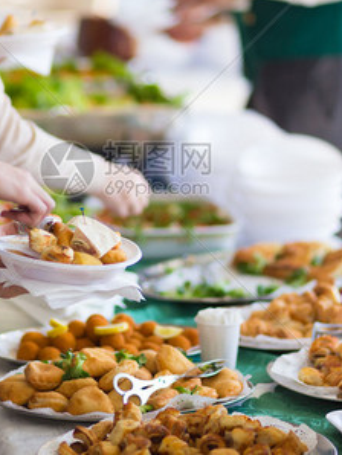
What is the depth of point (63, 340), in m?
2.711
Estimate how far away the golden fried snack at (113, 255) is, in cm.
252.0
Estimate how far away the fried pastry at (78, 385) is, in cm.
250.3
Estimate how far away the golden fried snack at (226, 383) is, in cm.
253.1
